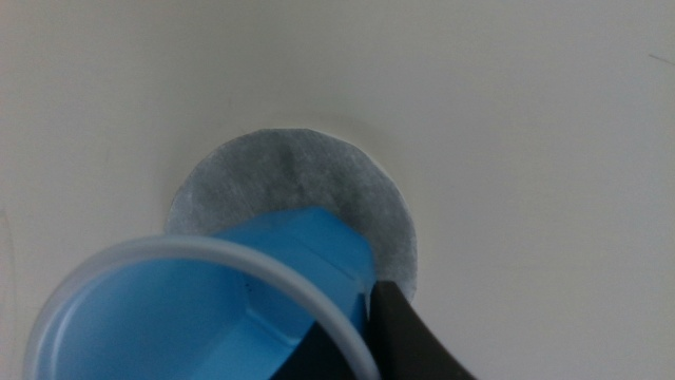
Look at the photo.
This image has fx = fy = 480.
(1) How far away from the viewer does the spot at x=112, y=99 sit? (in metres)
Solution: Roughly 0.166 metres
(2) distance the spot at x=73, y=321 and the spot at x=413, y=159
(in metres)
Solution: Roughly 0.129 metres
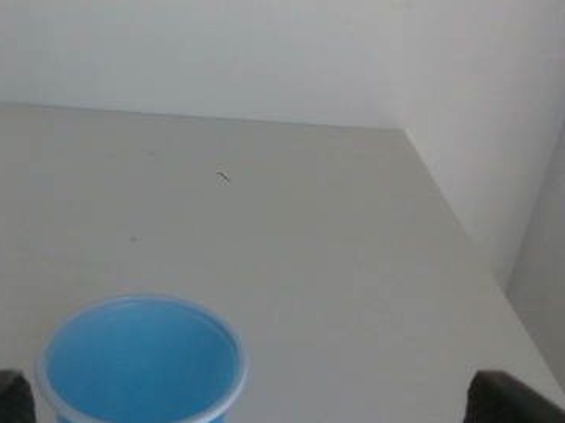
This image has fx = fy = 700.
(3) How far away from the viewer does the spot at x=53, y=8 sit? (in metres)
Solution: Roughly 0.571 metres
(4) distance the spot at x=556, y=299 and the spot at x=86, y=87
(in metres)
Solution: Roughly 0.451 metres
